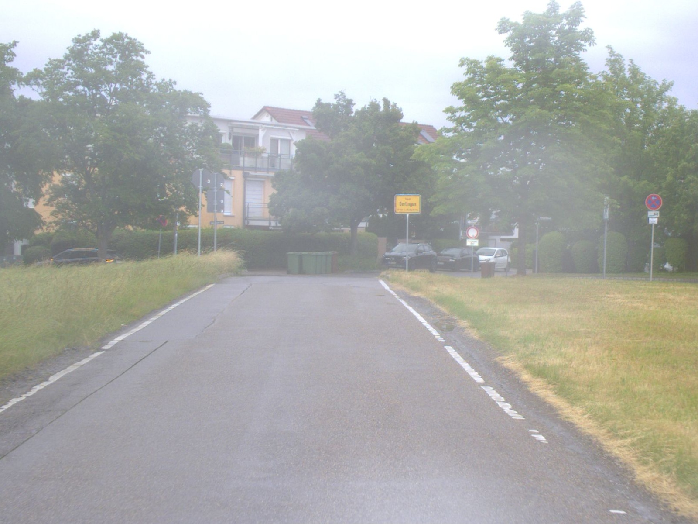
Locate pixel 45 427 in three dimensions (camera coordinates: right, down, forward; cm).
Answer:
(-246, 133, 1214)

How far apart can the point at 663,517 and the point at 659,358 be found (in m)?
9.17

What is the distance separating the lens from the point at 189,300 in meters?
31.8

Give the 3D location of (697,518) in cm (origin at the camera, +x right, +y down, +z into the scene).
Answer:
(199, 146, 853)

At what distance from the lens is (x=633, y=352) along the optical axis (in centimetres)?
1847

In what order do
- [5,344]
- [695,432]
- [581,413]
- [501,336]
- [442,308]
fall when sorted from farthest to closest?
[442,308]
[501,336]
[5,344]
[581,413]
[695,432]

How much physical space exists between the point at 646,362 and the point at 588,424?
15.8ft

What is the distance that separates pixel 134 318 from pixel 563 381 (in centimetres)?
1236

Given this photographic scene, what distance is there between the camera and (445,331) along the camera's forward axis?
22.9 metres

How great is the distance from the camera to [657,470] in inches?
393

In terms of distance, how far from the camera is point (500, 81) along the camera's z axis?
52.9 m

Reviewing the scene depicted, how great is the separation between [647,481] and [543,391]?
5245 mm

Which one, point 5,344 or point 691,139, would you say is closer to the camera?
point 5,344

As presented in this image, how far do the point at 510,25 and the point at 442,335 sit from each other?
32983 mm

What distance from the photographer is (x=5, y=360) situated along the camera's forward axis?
1585cm

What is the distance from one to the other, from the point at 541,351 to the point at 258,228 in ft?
194

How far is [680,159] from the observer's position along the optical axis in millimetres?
70463

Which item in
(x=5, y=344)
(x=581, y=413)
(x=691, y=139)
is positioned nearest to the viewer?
(x=581, y=413)

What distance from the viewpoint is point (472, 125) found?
179ft

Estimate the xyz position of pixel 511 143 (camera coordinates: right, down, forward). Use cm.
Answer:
(557, -401, 5119)

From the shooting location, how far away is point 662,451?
10.5m

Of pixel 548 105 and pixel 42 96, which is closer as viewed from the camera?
pixel 548 105
